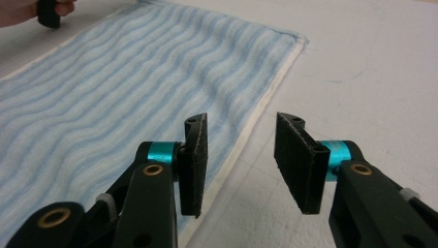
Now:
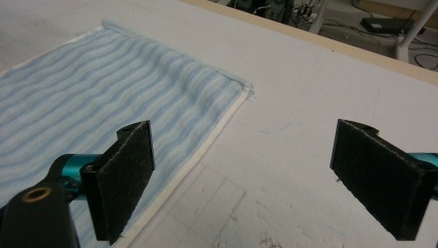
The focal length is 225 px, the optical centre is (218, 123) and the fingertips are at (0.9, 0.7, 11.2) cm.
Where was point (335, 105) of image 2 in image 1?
[409, 49]
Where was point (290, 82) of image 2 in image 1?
[349, 30]
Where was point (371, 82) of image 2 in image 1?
out of view
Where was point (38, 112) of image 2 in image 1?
[94, 81]
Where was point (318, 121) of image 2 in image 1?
[394, 66]
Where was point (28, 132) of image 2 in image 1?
[89, 100]
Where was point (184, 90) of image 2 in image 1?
[233, 47]
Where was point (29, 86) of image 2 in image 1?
[80, 59]
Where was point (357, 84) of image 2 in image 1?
[431, 25]
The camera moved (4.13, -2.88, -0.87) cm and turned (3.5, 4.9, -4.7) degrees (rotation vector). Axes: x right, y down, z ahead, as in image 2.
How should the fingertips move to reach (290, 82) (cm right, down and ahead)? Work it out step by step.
In image 1: (349, 30)
Lens distortion: small
Without the rotation = (349, 30) rotated by (-3.5, -4.9, 4.7) degrees = (328, 59)
Shift in x = 328 - 290 = 38 px
Pixels from centre = 328 - 218 = 110 px
Depth = (focal length * move right - pixels from centre * move ahead) / shift = (225 * 4.13 - 110 * (-0.87)) / 38 = (929.25 - (-95.7)) / 38 = 1024.95 / 38 = 27.0 cm
Right of the camera = (x - centre x) * depth / focal length = (290 - 218) * 27.0 / 225 = 8.6 cm
Down from the camera = (y - centre y) * depth / focal length = (82 - 123) * 27.0 / 225 = -4.9 cm
From the fingertips = (right, down, depth) - fingertips = (8.6, -4.9, 27.0) - (0.9, 0.7, 11.2) = (7.7, -5.6, 15.8) cm
If I closed now, would that point be between the fingertips? no
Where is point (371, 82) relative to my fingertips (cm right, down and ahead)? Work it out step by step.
In image 1: out of view, so can't triangulate
Depth by eye ~ 28.1 cm
Right of the camera = (x - centre x) * depth / focal length = (371 - 218) * 28.1 / 225 = 19.1 cm
Down from the camera = (y - centre y) * depth / focal length = (82 - 123) * 28.1 / 225 = -5.1 cm
From the fingertips = (right, down, depth) - fingertips = (19.1, -5.1, 28.1) - (0.9, 0.7, 11.2) = (18.2, -5.8, 16.9) cm
If I closed now, would that point be between the fingertips? no
